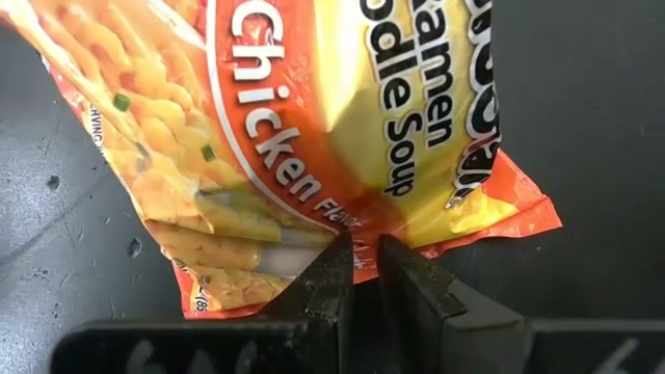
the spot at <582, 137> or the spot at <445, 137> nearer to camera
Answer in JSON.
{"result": "spot at <445, 137>"}
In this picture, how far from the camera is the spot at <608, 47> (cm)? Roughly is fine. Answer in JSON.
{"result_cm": 11}
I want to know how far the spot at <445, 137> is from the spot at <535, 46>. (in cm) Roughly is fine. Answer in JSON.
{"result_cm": 7}
